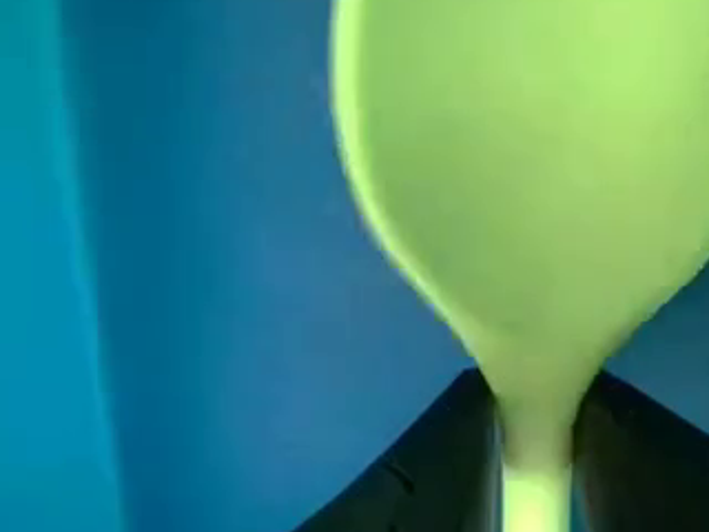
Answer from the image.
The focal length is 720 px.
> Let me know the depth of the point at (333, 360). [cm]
approx. 15.4 cm
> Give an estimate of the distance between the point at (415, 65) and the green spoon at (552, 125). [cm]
approx. 1.8 cm
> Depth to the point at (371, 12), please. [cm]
approx. 8.5 cm
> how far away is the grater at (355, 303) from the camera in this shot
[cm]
not in the image
